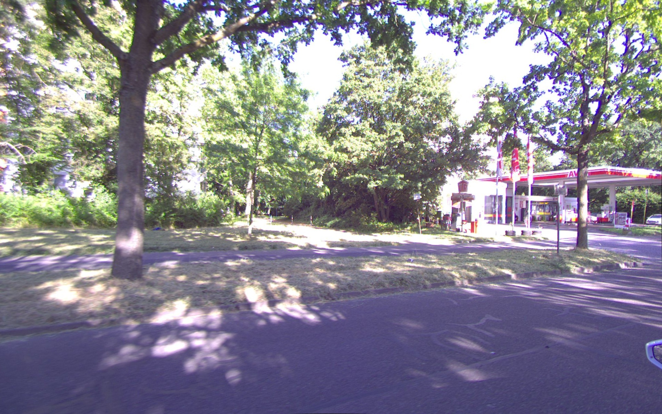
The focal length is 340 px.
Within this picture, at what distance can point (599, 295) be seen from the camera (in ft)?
22.0

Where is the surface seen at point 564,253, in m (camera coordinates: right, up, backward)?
(7.92, -1.45, -11.64)

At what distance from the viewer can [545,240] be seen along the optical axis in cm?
1865

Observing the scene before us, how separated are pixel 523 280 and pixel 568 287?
1.08 meters

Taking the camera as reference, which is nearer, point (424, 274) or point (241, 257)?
point (424, 274)

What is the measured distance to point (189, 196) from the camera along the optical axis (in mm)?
26302

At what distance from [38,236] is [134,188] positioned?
1014 centimetres

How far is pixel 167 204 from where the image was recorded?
22.3 m

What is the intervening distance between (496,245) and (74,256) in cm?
1570

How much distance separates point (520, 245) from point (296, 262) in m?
11.7

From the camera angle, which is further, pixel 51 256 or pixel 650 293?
pixel 51 256

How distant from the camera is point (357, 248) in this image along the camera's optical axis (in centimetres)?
1299

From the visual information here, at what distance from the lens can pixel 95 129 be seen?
18.2m

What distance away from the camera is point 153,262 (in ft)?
29.8

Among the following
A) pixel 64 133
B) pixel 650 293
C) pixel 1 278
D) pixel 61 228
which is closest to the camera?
pixel 1 278

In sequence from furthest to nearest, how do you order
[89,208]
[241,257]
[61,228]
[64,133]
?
[89,208] → [64,133] → [61,228] → [241,257]

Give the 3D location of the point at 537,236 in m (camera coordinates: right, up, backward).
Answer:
(12.15, -1.52, -20.23)

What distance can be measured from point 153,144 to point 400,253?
55.7ft

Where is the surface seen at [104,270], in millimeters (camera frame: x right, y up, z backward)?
(-4910, -1266, -7298)

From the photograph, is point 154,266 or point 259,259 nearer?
point 154,266

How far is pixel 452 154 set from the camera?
2225cm

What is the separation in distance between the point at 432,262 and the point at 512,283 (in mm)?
2202

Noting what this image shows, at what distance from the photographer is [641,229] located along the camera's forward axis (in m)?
26.9
